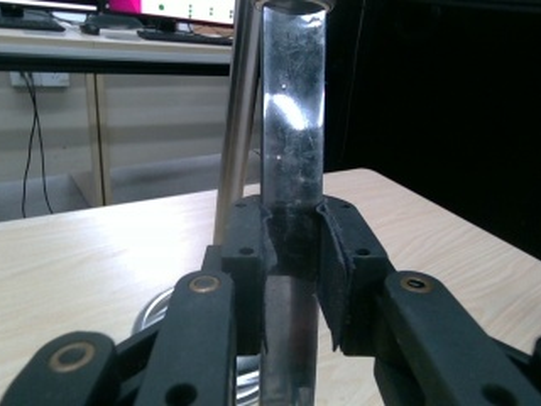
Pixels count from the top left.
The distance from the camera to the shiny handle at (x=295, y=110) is 0.097 meters.
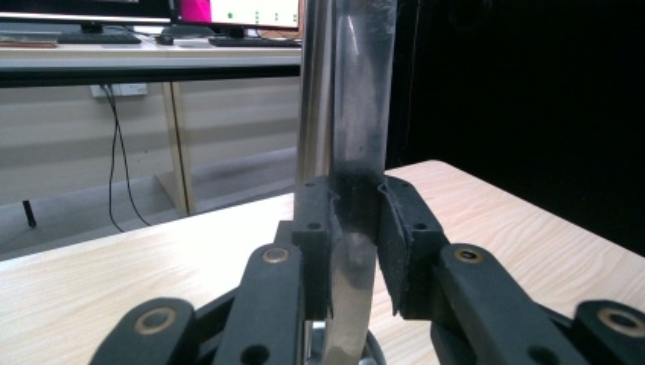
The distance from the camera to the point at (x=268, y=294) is 0.061 meters.
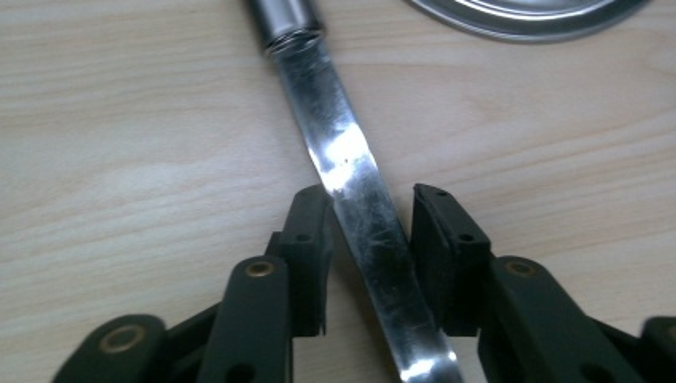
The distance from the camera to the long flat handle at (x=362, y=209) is 0.093 meters.
